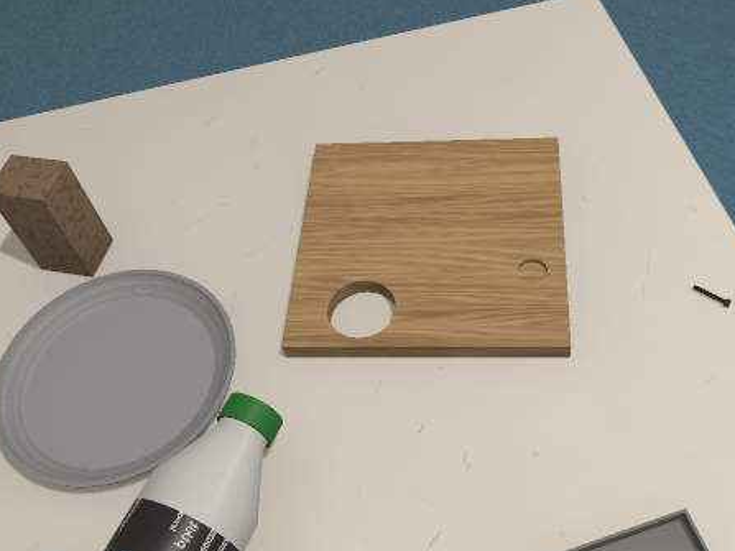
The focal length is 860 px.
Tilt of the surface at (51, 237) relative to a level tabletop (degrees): 90
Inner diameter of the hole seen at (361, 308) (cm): 3.9
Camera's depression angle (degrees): 53
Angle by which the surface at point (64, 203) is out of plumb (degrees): 0
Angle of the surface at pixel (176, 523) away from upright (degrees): 75
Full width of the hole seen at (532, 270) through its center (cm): 1.7
